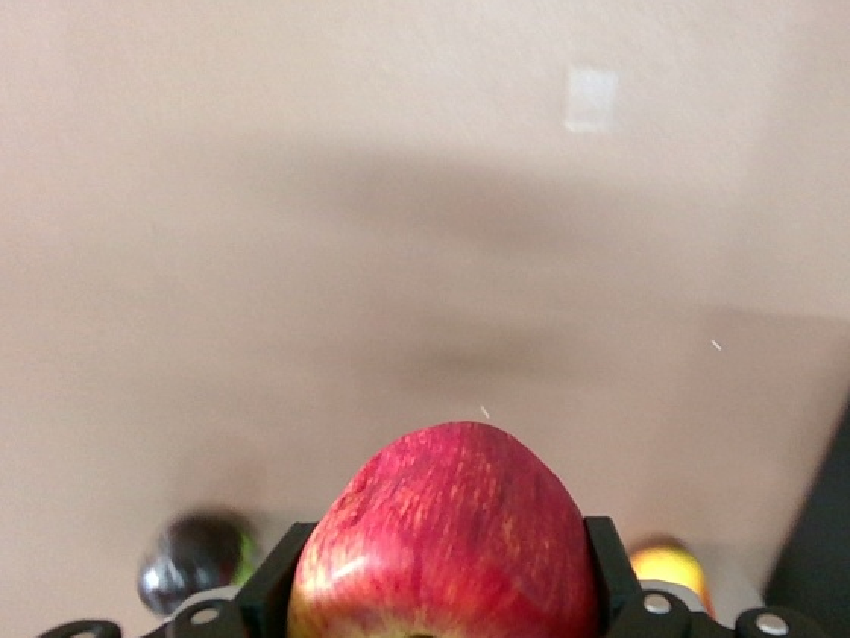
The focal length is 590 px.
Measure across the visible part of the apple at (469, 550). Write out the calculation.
Actual size ~ 6.4 cm
Endpoints: (302, 550), (589, 550)
Size in the image = 589 - 302 = 287 px
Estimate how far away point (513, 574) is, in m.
0.114
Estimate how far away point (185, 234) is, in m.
0.331
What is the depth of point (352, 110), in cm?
30.6
